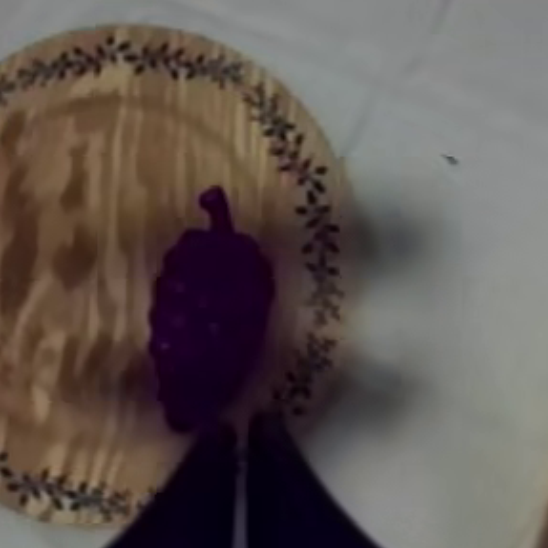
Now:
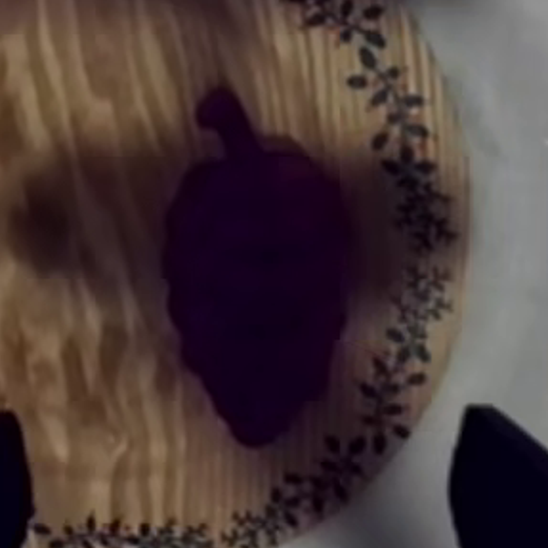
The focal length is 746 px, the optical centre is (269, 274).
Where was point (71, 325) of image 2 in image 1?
[77, 327]
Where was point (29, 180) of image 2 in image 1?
[79, 226]
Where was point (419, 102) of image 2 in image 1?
[336, 229]
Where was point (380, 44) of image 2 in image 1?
[321, 190]
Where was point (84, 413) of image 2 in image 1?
[66, 392]
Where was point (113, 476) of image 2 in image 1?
[72, 443]
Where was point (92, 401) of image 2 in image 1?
[74, 385]
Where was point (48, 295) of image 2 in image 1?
[68, 304]
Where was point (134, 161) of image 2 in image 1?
[151, 230]
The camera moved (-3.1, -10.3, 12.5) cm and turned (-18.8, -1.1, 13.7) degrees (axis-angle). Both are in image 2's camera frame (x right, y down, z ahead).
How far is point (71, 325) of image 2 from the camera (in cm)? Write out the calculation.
Same point in image 1: (77, 327)
Lens distortion: too large to triangulate
Depth by eye ≈ 29.6 cm
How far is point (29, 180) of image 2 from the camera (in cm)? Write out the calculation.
Same point in image 1: (79, 226)
Lens distortion: too large to triangulate
Depth by eye ≈ 28.6 cm
